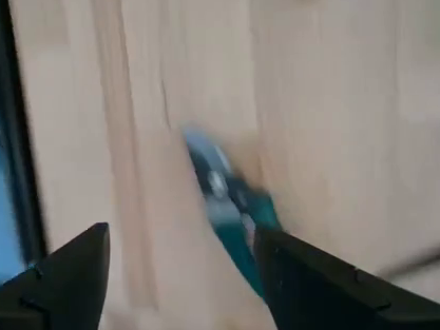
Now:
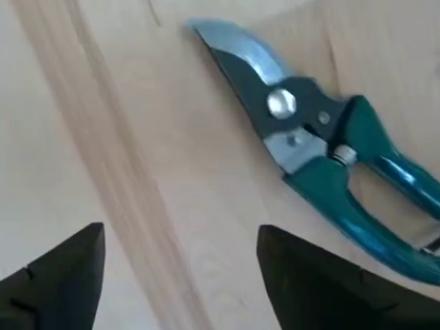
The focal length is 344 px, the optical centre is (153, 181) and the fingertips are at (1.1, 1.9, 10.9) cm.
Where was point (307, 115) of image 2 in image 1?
[232, 192]
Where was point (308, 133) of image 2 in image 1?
[230, 201]
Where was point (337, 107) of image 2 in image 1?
[250, 192]
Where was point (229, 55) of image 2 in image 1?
[198, 152]
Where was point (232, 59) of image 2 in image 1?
[198, 155]
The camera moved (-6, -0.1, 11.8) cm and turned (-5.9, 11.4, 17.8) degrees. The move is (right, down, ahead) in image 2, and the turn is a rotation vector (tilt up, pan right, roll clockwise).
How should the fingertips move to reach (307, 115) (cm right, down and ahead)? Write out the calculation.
Match in image 1: (232, 192)
Lens distortion: small
Corrected for the turn = (232, 192) rotated by (5.9, -11.4, -17.8) degrees = (158, 143)
Shift in x = 158 - 307 = -149 px
Pixels from centre = 158 - 153 = 5 px
Depth = (focal length * move right - pixels from centre * move ahead) / shift = (344 * (-6) - 5 * 11.8) / (-149) = (-2064 - 59) / (-149) = -2123 / (-149) = 14.2 cm
Right of the camera = (x - centre x) * depth / focal length = (307 - 153) * 14.2 / 344 = 6.4 cm
Down from the camera = (y - centre y) * depth / focal length = (115 - 181) * 14.2 / 344 = -2.7 cm
Offset = (right, down, depth) - fingertips = (6.4, -2.7, 14.2) - (1.1, 1.9, 10.9) = (5.3, -4.6, 3.3) cm
Between the fingers? no
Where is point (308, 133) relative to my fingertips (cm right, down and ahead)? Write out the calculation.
Match in image 1: (230, 201)
Lens distortion: small
Corrected for the turn = (230, 201) rotated by (5.9, -11.4, -17.8) degrees = (158, 152)
Shift in x = 158 - 308 = -150 px
Pixels from centre = 158 - 153 = 5 px
Depth = (focal length * move right - pixels from centre * move ahead) / shift = (344 * (-6) - 5 * 11.8) / (-150) = (-2064 - 59) / (-150) = -2123 / (-150) = 14.2 cm
Right of the camera = (x - centre x) * depth / focal length = (308 - 153) * 14.2 / 344 = 6.4 cm
Down from the camera = (y - centre y) * depth / focal length = (133 - 181) * 14.2 / 344 = -2.0 cm
Offset = (right, down, depth) - fingertips = (6.4, -2.0, 14.2) - (1.1, 1.9, 10.9) = (5.3, -3.9, 3.3) cm
Between the fingers? no
